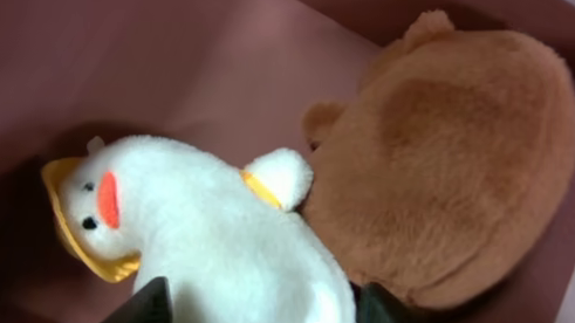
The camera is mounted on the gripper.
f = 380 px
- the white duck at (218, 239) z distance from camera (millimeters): 117
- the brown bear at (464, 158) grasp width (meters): 0.094
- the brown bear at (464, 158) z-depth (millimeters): 112
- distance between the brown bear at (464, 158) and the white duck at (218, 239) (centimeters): 7.8
